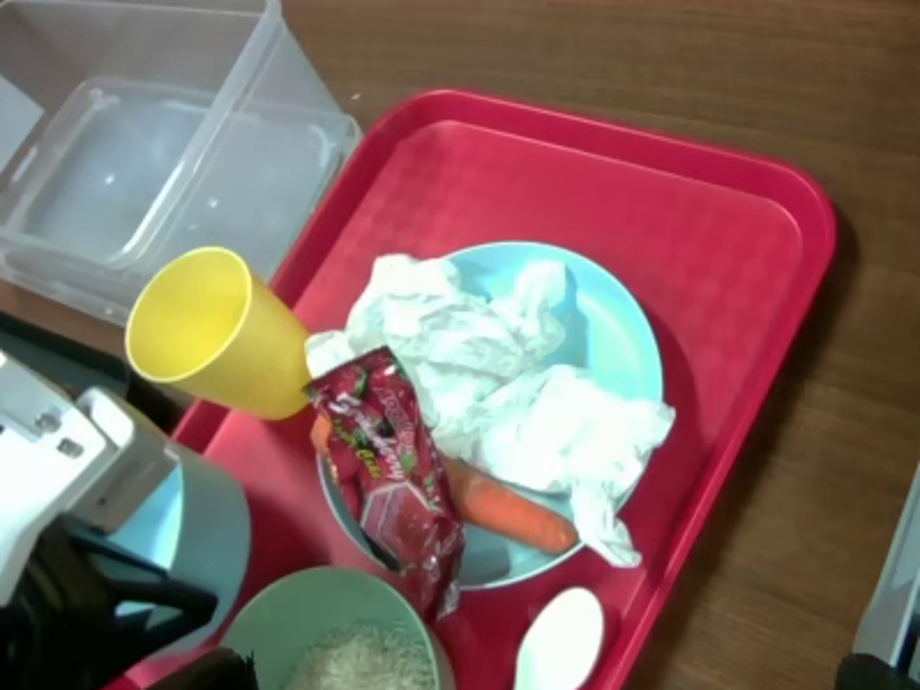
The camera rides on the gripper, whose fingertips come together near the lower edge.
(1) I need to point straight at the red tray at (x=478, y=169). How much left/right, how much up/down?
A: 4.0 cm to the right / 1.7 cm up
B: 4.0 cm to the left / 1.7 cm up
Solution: B: 4.0 cm to the left / 1.7 cm up
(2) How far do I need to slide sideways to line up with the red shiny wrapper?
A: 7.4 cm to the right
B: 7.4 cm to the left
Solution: B: 7.4 cm to the left
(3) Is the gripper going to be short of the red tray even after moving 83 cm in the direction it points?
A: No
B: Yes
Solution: A: No
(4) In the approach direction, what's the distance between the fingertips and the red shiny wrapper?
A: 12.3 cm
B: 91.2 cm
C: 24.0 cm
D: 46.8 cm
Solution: C: 24.0 cm
